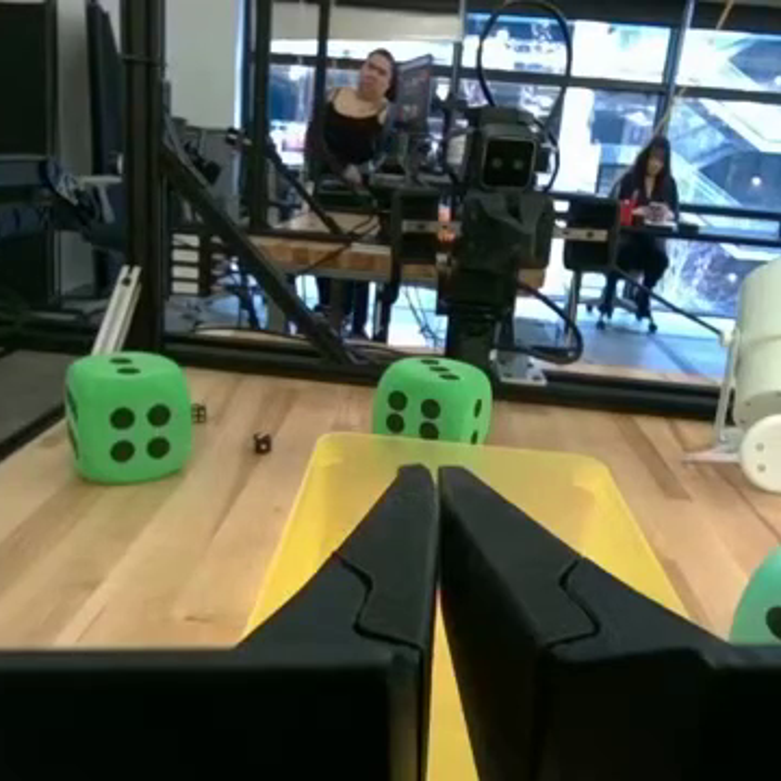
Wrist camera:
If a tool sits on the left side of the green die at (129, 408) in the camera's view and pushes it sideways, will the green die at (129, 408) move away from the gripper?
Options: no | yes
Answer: no
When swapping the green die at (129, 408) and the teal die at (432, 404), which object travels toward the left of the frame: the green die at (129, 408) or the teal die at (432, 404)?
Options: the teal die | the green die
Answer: the teal die
